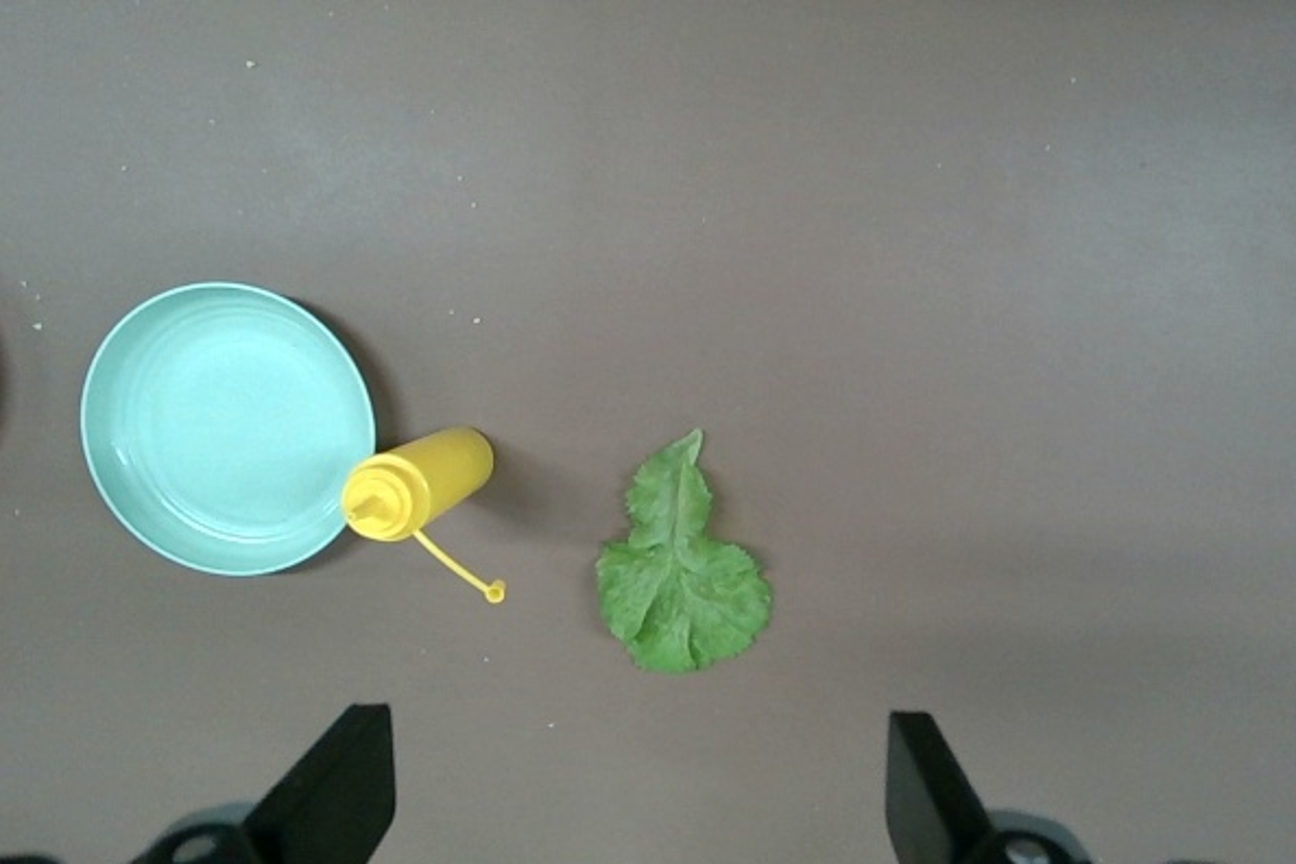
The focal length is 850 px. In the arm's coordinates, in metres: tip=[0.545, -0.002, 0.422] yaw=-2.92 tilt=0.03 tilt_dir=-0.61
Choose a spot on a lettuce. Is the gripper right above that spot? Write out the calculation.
Lettuce: at (686, 568)
Spot straight below the gripper: (692, 450)
Offset right in the picture ≈ -0.005 m
Offset up in the picture ≈ -0.082 m
Picture right, in the arm's axes = (cos(yaw), sin(yaw)) = (cos(-2.92), sin(-2.92)) = (-0.976, -0.220)
Picture up, in the arm's axes = (-sin(yaw), cos(yaw)) = (0.220, -0.976)
Move = offset right × picture right + offset up × picture up = -0.005 × (-0.976, -0.220) + (-0.082) × (0.220, -0.976) = (-0.013, 0.081) m
Target = tip + move = (0.545, -0.002) + (-0.013, 0.081) = (0.532, 0.079) m
Distance to move = √((-0.013)² + 0.081²) = 0.082 m
Lined up (within 0.02 m)? 0.082 ≥ 0.02, so no
